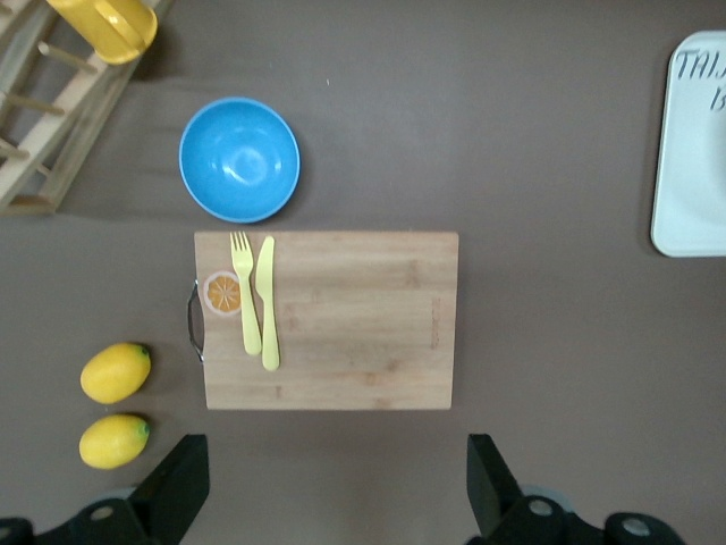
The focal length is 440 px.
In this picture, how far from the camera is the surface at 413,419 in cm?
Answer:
60.9
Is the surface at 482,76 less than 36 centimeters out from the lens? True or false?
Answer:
false
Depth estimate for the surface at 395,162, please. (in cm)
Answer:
54.7
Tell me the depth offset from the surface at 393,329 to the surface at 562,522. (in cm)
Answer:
-47.3
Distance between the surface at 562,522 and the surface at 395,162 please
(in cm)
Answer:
48.9
